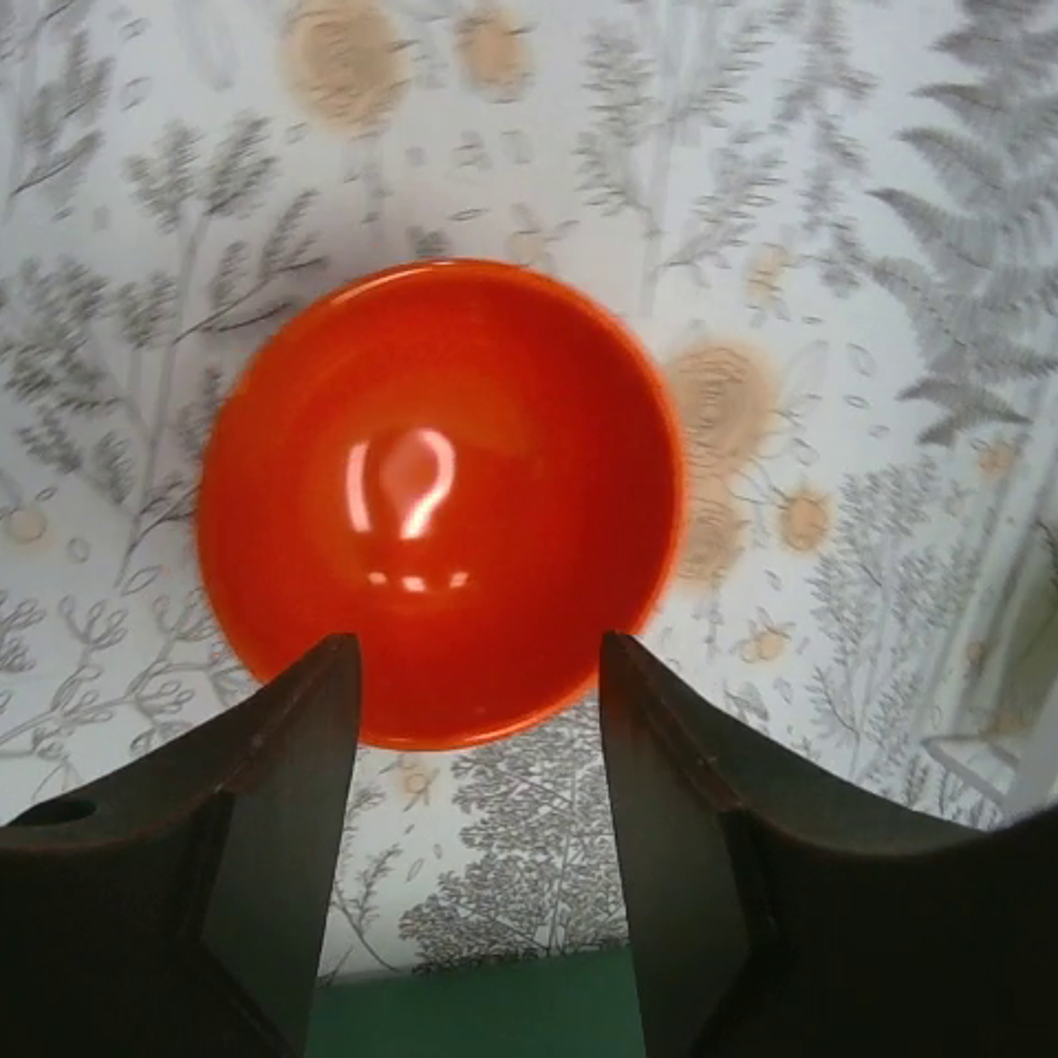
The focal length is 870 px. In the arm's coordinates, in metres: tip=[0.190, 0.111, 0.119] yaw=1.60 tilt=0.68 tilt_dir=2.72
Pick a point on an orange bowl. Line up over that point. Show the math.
Orange bowl: pixel (444, 472)
Where the gripper would land: (370, 525)
Offset right in the picture ≈ 0.020 m
Offset up in the picture ≈ 0.013 m
Picture right, in the arm's axes = (cos(yaw), sin(yaw)) = (cos(1.60), sin(1.60)) = (-0.029, 1.000)
Picture up, in the arm's axes = (-sin(yaw), cos(yaw)) = (-1.000, -0.029)
Move = offset right * picture right + offset up * picture up = 0.020 * (-0.029, 1.000) + 0.013 * (-1.000, -0.029) = (-0.014, 0.020) m
New position = tip + move = (0.190, 0.111) + (-0.014, 0.020) = (0.176, 0.131) m
Distance to move = sqrt((-0.014)^2 + 0.020^2) = 0.024 m
Already lined up (within 0.02 m)? 0.024 >= 0.02, so no
